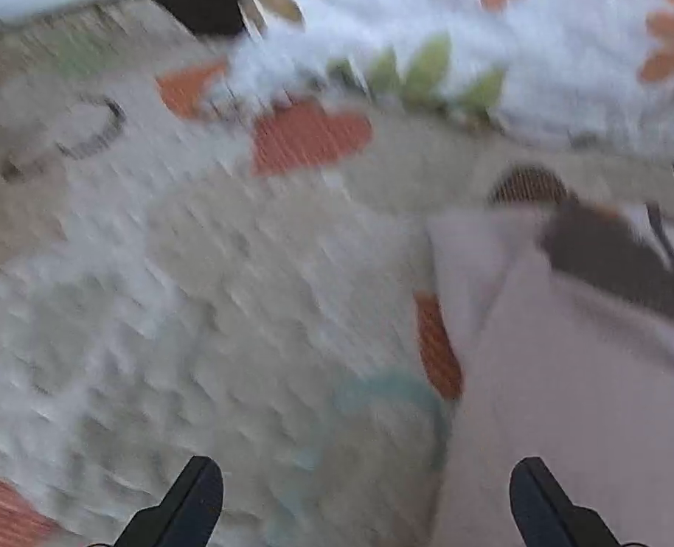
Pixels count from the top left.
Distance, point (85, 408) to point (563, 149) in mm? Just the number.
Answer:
342
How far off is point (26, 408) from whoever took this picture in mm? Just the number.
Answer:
160
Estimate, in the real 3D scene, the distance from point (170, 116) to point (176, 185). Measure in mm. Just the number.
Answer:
87
